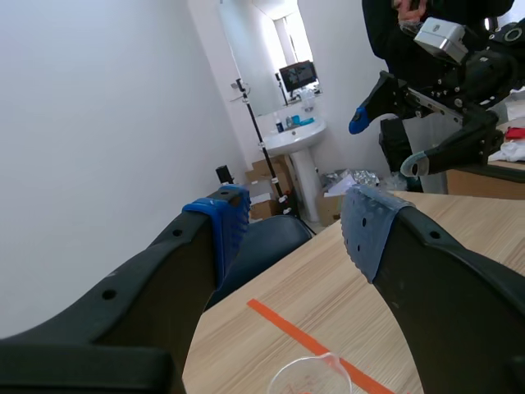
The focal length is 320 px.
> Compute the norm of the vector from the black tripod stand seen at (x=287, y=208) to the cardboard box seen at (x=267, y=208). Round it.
15 cm
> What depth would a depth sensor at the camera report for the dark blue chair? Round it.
83 cm
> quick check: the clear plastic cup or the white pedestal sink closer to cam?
the clear plastic cup
